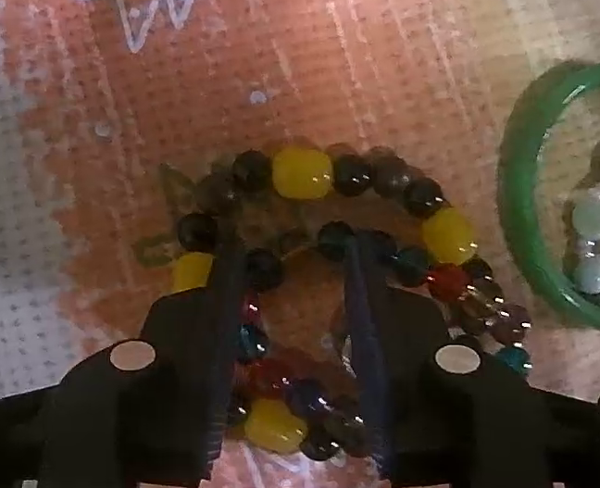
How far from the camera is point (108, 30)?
12.8 centimetres

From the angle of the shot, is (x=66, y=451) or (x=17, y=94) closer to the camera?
(x=66, y=451)

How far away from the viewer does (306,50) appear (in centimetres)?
13.5

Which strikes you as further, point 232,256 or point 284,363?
point 284,363

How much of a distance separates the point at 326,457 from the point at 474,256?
0.201ft

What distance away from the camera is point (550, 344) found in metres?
0.139

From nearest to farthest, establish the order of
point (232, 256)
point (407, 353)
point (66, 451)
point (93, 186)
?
point (66, 451) → point (407, 353) → point (232, 256) → point (93, 186)

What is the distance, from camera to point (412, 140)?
138 mm

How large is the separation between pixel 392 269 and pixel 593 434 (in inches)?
2.63

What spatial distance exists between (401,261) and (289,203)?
0.030 meters

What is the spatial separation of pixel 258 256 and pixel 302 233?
1.2 centimetres

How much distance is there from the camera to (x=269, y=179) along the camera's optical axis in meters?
0.134

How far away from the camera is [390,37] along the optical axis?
0.136 meters

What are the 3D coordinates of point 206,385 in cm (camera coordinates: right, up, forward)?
(-1.3, -2.1, 8.1)

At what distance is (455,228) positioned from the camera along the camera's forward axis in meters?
0.133

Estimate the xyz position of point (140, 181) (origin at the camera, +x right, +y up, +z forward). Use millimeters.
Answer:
(-39, 14, 134)

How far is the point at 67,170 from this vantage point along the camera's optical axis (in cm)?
13.2
